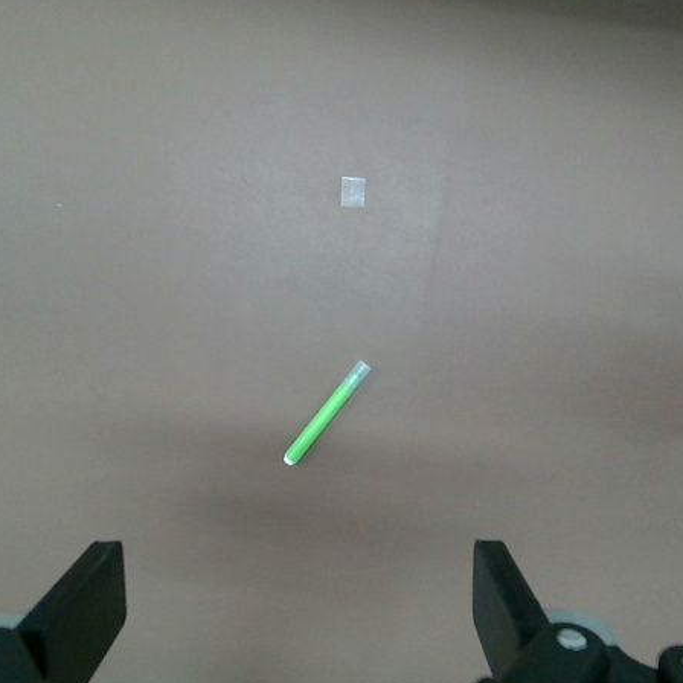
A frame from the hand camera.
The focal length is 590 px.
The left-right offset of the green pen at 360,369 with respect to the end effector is 3.4cm to the right.
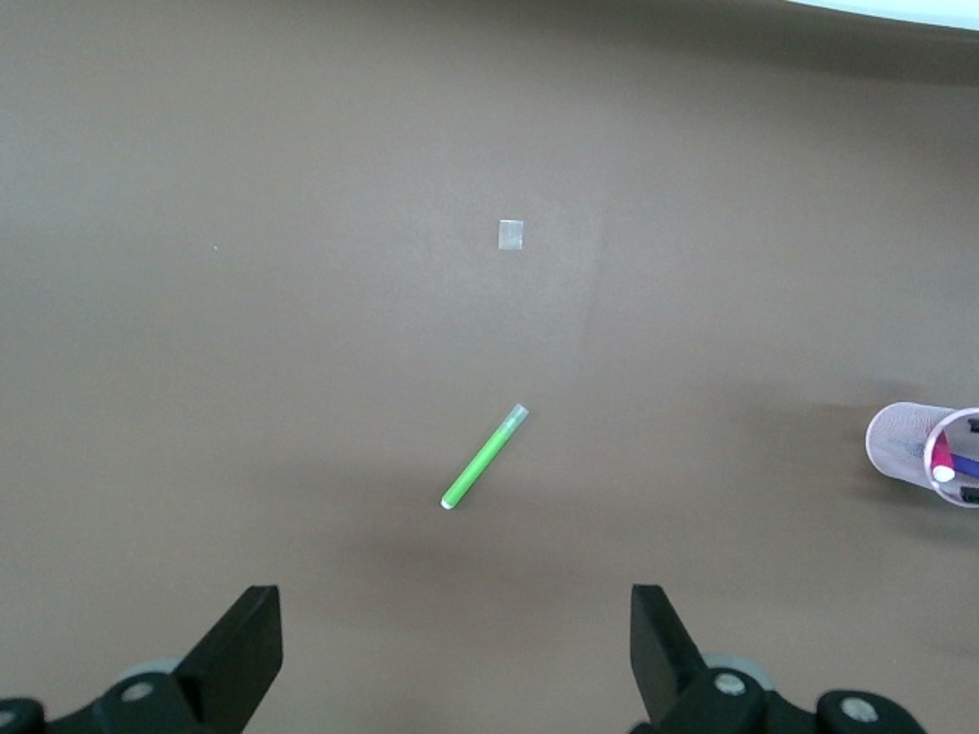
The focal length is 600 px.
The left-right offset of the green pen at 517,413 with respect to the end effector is 3.4cm to the right.
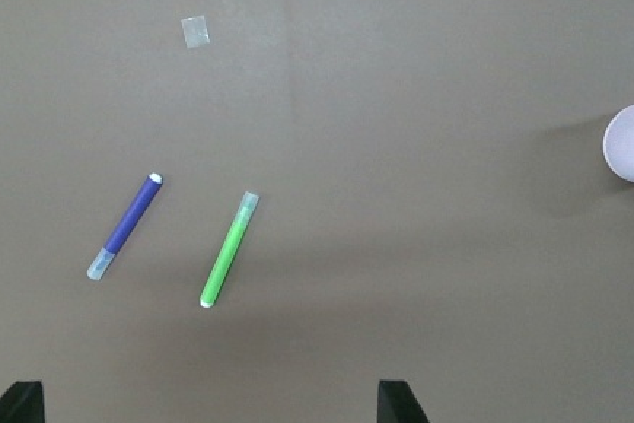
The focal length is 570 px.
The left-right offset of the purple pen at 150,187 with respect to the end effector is 9.2cm to the left.
